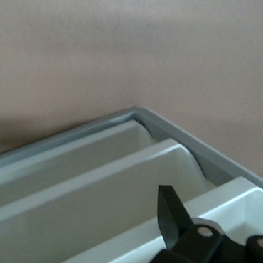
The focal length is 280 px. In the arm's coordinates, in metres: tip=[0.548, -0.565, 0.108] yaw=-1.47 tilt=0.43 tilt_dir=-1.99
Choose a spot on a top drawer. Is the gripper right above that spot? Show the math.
Top drawer: at (99, 172)
Spot straight below the gripper: (39, 130)
Offset right in the picture ≈ 0.027 m
Offset up in the picture ≈ -0.004 m
Picture right, in the arm's axes = (cos(yaw), sin(yaw)) = (cos(-1.47), sin(-1.47)) = (0.101, -0.995)
Picture up, in the arm's axes = (-sin(yaw), cos(yaw)) = (0.995, 0.101)
Move = offset right × picture right + offset up × picture up = 0.027 × (0.101, -0.995) + (-0.004) × (0.995, 0.101) = (-0.001, -0.027) m
Goal = tip + move = (0.548, -0.565) + (-0.001, -0.027) = (0.547, -0.592) m
Distance to move = √((-0.001)² + (-0.027)²) = 0.027 m
Lined up (within 0.02 m)? 0.027 ≥ 0.02, so no
